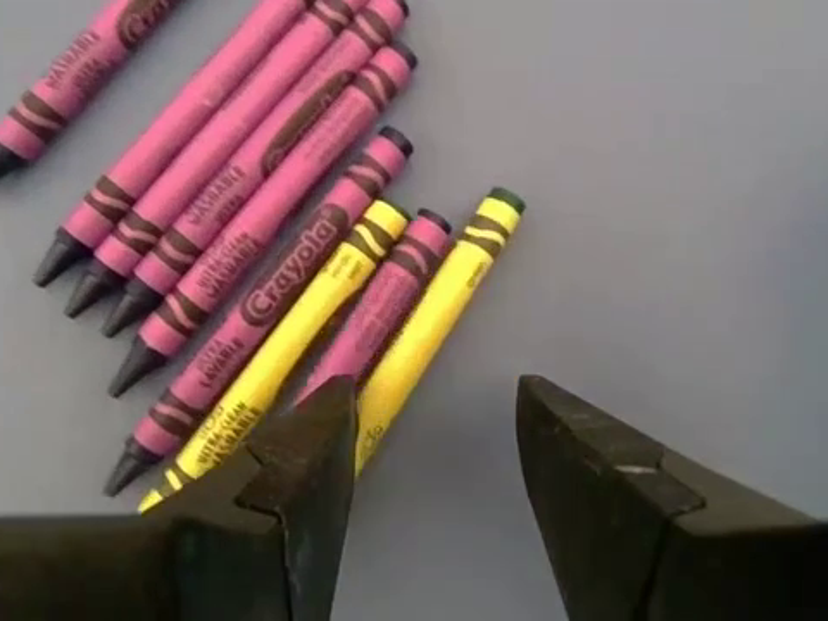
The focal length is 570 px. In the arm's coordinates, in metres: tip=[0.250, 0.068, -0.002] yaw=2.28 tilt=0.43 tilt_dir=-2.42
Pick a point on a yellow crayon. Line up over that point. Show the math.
Yellow crayon: pixel (432, 319)
Where the gripper would land: (438, 401)
Offset right in the image ≈ -0.002 m
Offset up in the image ≈ 0.016 m
Image right, in the arm's axes = (cos(yaw), sin(yaw)) = (cos(2.28), sin(2.28)) = (-0.651, 0.759)
Image up, in the arm's axes = (-sin(yaw), cos(yaw)) = (-0.759, -0.651)
Move = offset right × image right + offset up × image up = -0.002 × (-0.651, 0.759) + 0.016 × (-0.759, -0.651) = (-0.011, -0.012) m
New position = tip + move = (0.250, 0.068) + (-0.011, -0.012) = (0.239, 0.056) m
Length of the move = √((-0.011)² + (-0.012)²) = 0.016 m
Already lined up (within 0.02 m)? 0.016 < 0.02, so yes
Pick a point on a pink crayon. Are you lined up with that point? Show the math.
Pink crayon: pixel (363, 337)
Where the gripper would land: (438, 401)
Offset right in the image ≈ -0.015 m
Offset up in the image ≈ 0.013 m
Image right, in the arm's axes = (cos(yaw), sin(yaw)) = (cos(2.28), sin(2.28)) = (-0.651, 0.759)
Image up, in the arm's axes = (-sin(yaw), cos(yaw)) = (-0.759, -0.651)
Move = offset right × image right + offset up × image up = -0.015 × (-0.651, 0.759) + 0.013 × (-0.759, -0.651) = (0.000, -0.020) m
New position = tip + move = (0.250, 0.068) + (0.000, -0.020) = (0.250, 0.048) m
Length of the move = √(0.000² + (-0.020)²) = 0.02000 m
Lined up (within 0.02 m)? 0.02000 ≥ 0.02, so no
